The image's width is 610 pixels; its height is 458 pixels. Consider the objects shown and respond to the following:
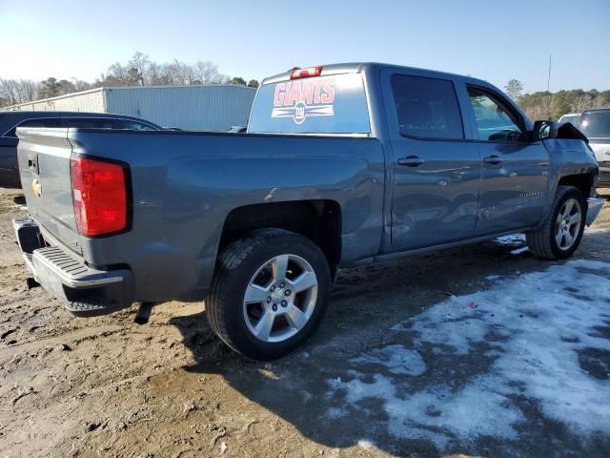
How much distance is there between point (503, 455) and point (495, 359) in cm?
101

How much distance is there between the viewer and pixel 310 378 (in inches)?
118

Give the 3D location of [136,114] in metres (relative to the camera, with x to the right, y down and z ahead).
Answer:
(-11.90, -8.12, 33.50)

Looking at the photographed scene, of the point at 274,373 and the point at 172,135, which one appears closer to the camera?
the point at 172,135

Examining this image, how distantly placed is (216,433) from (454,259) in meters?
4.10

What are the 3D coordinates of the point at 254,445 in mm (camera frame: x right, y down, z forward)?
(-252, 1088, 2387)

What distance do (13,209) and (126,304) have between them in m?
8.25

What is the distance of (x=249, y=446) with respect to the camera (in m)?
2.38

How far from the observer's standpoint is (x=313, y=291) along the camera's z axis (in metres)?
3.28

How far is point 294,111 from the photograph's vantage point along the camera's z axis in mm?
4410

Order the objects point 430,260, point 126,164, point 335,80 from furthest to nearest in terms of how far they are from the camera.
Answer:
1. point 430,260
2. point 335,80
3. point 126,164

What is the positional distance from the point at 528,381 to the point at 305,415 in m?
1.42

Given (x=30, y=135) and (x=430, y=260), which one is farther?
(x=430, y=260)

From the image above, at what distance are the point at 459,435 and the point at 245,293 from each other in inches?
56.3

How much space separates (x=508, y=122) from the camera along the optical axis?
15.8 feet

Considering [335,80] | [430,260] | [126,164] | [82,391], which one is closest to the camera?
[126,164]

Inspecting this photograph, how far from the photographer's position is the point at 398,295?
4.46 meters

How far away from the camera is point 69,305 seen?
252 cm

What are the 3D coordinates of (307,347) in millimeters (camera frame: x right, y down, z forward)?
(17, 848, 3385)

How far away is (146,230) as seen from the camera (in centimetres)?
253

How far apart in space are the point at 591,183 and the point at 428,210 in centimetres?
322

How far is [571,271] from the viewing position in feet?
17.0
